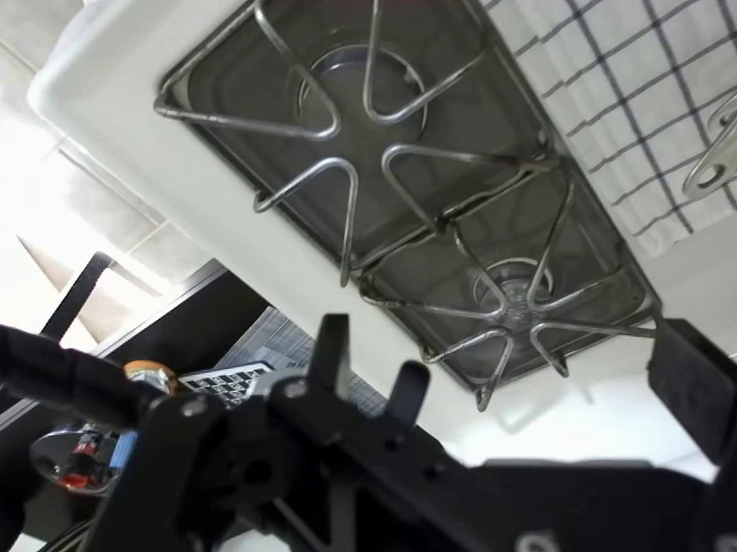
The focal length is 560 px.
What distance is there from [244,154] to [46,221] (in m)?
1.39

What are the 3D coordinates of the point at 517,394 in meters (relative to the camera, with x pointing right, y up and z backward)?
(0.165, -0.131, -0.613)

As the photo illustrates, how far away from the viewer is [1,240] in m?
1.63

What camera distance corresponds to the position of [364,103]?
1.309ft

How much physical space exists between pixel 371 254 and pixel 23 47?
121.4 cm

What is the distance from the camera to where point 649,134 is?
41.4 centimetres

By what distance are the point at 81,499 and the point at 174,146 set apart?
3.037 ft

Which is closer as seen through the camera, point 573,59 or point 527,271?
point 573,59

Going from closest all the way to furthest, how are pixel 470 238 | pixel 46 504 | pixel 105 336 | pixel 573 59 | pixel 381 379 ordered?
pixel 573 59 → pixel 470 238 → pixel 381 379 → pixel 46 504 → pixel 105 336

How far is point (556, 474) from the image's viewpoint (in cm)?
9.2

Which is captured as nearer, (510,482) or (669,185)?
(510,482)

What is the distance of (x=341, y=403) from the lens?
0.11 meters

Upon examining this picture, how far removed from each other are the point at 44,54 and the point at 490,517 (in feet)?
5.03

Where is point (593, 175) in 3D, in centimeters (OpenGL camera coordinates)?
(17.7, 8.0, -43.6)

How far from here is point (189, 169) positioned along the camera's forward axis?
44.4cm

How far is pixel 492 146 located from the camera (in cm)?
43.2

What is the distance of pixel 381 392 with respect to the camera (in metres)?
0.61

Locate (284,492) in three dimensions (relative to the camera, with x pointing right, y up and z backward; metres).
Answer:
(-0.017, -0.043, -0.112)

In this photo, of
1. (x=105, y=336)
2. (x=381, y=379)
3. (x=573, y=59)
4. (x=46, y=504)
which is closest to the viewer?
(x=573, y=59)

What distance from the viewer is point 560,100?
0.40m

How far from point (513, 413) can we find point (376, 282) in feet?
0.80

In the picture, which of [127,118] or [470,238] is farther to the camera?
[470,238]

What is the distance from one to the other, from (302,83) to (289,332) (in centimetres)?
44.9
